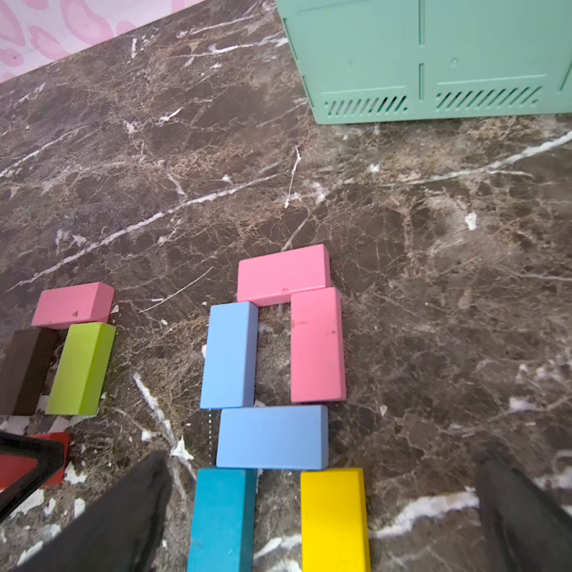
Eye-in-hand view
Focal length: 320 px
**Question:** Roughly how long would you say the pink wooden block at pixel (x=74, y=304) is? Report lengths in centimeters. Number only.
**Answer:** 6.6

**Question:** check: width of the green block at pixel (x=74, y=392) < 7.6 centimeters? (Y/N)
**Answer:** Y.

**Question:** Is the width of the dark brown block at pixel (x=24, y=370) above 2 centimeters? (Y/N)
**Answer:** Y.

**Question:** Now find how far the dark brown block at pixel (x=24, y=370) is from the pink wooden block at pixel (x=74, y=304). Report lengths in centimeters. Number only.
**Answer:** 5.6

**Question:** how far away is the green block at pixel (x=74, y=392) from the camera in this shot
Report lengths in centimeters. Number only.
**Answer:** 22.1

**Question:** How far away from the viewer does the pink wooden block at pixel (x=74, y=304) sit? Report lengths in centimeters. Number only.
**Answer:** 24.9

